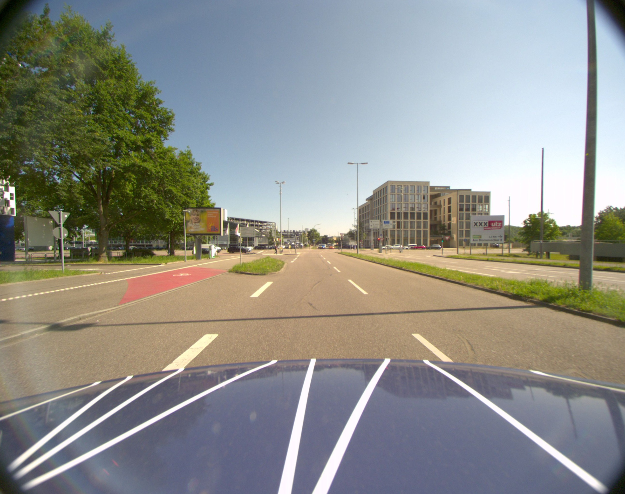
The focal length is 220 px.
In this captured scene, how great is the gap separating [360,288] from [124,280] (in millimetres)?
11327

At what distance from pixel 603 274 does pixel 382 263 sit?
12.4 metres

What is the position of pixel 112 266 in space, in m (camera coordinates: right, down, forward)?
(-15.51, 1.28, 16.93)

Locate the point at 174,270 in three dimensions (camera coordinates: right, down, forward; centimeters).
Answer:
(-941, 140, 1485)

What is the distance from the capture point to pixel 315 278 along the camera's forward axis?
37.1 ft

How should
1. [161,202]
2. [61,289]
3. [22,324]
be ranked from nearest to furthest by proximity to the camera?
[22,324]
[61,289]
[161,202]

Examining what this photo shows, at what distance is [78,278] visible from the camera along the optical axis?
10764mm

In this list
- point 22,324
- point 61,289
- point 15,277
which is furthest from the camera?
point 15,277

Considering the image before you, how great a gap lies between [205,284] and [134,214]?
22.4 metres

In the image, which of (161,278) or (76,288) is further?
(161,278)

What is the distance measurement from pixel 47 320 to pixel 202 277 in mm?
7225

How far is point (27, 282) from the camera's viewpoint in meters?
8.93

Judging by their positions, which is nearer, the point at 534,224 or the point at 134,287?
the point at 134,287

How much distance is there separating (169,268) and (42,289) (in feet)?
23.0

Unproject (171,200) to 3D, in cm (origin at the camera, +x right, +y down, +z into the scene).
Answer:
(-1475, -506, 2275)

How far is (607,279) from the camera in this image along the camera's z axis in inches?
432

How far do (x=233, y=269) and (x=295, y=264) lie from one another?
20.1 feet

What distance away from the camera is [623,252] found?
20.2m

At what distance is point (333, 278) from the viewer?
11.3m

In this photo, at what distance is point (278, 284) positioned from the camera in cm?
995

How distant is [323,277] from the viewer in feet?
38.2

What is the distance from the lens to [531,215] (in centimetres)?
3902

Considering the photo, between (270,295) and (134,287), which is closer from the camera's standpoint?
(270,295)
